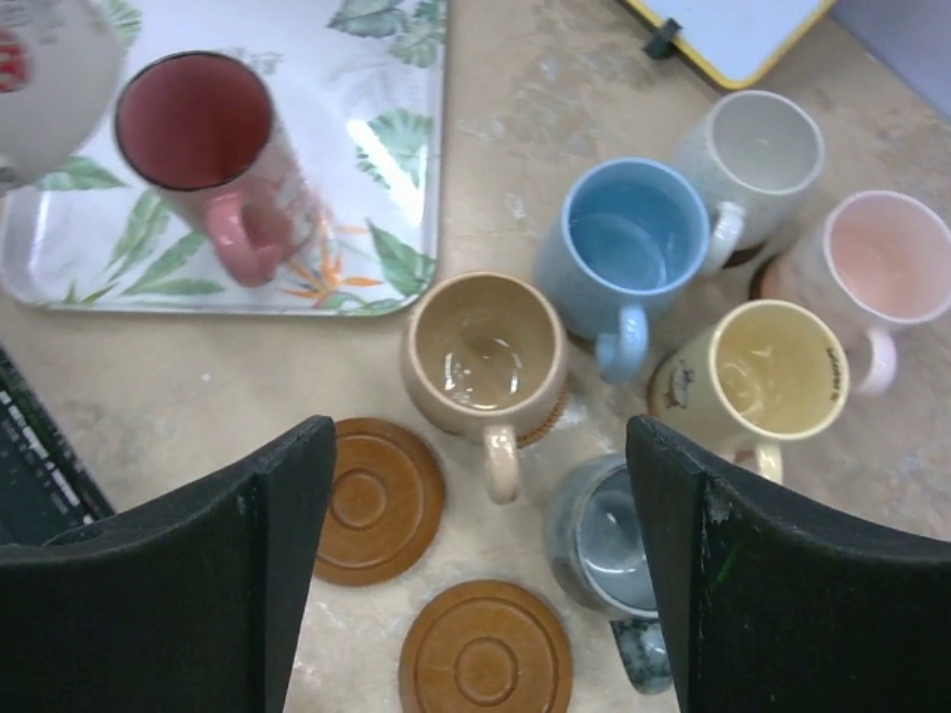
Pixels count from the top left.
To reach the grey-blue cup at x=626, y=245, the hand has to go right.
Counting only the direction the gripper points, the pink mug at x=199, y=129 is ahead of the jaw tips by 271 millimeters.
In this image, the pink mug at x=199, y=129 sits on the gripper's left.
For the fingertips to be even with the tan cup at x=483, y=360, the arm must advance 180 millimeters.
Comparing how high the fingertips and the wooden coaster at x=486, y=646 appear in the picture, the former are higher.
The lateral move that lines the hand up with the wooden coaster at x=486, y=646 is 2 millimeters right.
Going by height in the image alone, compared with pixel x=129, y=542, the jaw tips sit higher.
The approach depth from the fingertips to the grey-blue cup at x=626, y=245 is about 257 millimeters.
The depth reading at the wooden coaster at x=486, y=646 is 368 millimeters.
